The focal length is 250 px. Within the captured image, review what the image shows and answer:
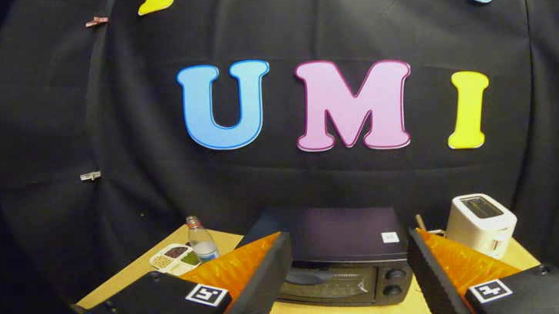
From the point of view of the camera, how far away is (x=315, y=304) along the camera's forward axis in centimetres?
44.1

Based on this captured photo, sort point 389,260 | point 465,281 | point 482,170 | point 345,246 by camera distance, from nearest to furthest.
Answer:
point 465,281 < point 389,260 < point 345,246 < point 482,170

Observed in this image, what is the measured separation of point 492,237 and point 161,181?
1.051 metres

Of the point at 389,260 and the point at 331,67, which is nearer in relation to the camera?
the point at 389,260

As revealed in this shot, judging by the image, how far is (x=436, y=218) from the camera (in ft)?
2.458

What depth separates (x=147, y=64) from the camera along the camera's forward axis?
82.3 cm

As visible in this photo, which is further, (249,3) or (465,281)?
(249,3)

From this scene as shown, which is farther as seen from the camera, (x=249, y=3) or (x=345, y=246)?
(x=249, y=3)

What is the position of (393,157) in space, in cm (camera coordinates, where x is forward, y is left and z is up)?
(73.0, -35.3, -0.5)

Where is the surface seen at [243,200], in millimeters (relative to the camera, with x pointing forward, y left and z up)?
(855, 131, -172)

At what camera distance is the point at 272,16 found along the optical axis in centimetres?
70.6

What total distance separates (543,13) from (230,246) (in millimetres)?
1598

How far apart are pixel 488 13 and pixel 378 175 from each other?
842mm

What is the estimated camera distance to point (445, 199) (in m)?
0.729

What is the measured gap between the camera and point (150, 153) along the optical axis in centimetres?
88.0

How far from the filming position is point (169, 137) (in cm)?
85.7

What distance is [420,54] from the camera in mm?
642

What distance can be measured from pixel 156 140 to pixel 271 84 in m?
0.498

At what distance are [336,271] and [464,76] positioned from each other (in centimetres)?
77.8

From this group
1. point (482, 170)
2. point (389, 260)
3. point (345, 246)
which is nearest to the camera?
point (389, 260)

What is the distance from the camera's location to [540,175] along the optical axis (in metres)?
0.577

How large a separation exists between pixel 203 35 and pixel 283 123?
0.464 metres

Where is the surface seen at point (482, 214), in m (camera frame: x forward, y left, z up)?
(0.448, -0.468, -0.183)
